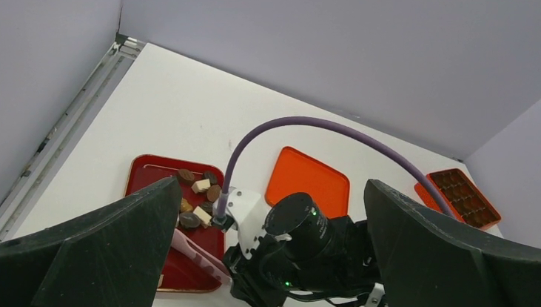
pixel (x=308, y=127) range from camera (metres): 0.872
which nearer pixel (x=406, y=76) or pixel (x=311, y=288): pixel (x=311, y=288)
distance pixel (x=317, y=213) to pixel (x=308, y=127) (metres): 0.583
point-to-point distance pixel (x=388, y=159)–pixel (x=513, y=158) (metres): 0.422
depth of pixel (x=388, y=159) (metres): 0.925
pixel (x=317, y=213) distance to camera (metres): 0.307
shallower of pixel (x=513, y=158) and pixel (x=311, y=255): pixel (x=311, y=255)
